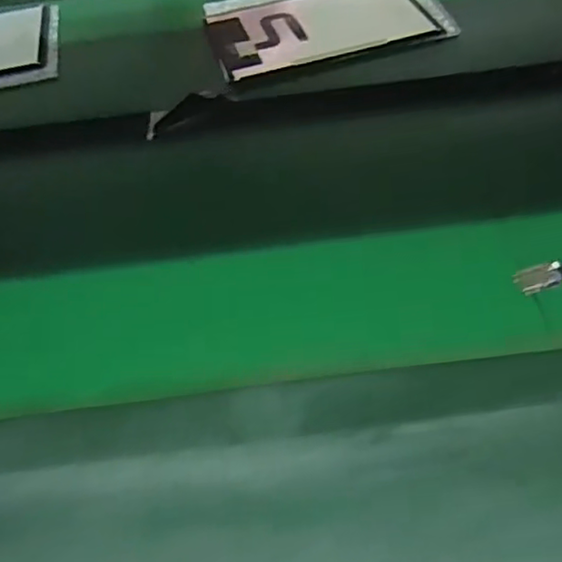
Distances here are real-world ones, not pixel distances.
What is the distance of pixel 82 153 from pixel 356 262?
0.378m

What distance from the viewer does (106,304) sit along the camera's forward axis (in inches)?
24.35

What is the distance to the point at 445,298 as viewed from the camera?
0.609 meters

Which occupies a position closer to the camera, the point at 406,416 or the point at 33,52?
the point at 406,416

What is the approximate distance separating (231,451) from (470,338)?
0.936 ft

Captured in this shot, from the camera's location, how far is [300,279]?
0.651m

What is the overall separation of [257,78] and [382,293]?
27.3 cm

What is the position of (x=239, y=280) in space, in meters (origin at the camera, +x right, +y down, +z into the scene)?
(-0.043, -0.001, 0.649)

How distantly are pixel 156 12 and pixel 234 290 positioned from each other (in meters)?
0.401

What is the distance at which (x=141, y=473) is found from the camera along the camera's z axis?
0.409 metres

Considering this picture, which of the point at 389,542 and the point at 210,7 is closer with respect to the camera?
the point at 389,542

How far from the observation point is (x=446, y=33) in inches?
27.86

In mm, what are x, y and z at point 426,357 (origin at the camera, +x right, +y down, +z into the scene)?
(141, 74, 610)

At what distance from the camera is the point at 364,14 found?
73.0 cm

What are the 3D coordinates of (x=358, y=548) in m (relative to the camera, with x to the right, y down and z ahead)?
(0.045, 0.155, 0.366)

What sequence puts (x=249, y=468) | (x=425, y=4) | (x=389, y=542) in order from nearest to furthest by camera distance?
(x=389, y=542) → (x=249, y=468) → (x=425, y=4)

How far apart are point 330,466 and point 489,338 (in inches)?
10.15

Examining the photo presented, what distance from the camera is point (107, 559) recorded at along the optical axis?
0.389 metres

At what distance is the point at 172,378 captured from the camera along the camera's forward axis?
629 millimetres

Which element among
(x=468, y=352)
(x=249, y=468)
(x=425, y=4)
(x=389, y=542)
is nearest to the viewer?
(x=389, y=542)

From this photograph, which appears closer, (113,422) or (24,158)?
(113,422)

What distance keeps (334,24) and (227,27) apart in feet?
0.421

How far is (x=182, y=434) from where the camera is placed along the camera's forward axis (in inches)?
16.43
